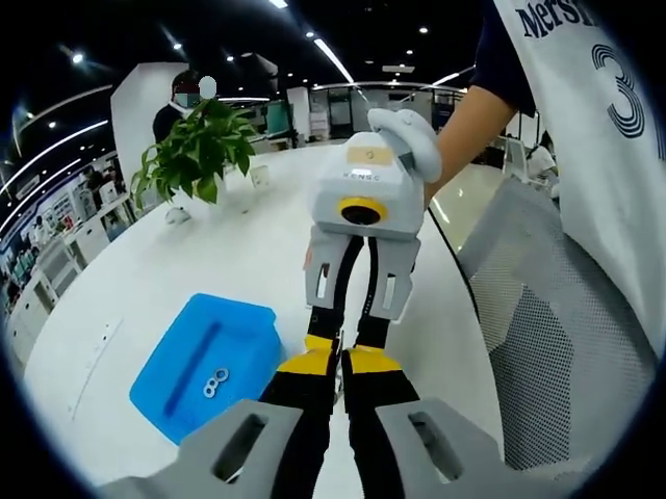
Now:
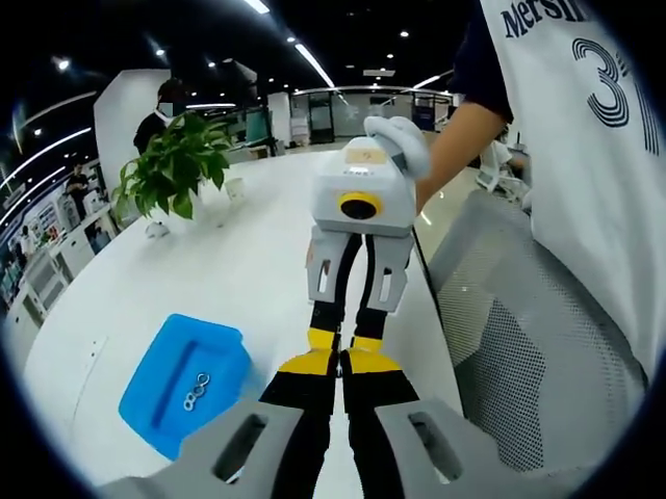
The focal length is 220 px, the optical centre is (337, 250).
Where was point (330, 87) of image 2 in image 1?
[349, 83]
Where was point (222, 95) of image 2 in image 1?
[240, 89]
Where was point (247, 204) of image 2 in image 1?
[272, 191]
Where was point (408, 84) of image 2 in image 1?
[427, 81]
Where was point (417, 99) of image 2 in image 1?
[437, 96]
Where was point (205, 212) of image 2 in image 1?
[229, 198]
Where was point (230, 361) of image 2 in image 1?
[261, 341]
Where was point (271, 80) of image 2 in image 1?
[290, 75]
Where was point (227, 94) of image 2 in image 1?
[245, 88]
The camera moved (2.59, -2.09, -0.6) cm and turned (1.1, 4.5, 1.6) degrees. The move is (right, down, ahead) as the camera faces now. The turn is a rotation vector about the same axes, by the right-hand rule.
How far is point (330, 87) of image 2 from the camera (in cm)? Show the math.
Match in image 1: (349, 83)
Lens distortion: too large to triangulate
Depth ≈ 514.9 cm
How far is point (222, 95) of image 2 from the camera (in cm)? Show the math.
Match in image 1: (240, 89)
Lens distortion: too large to triangulate
Depth ≈ 391.5 cm
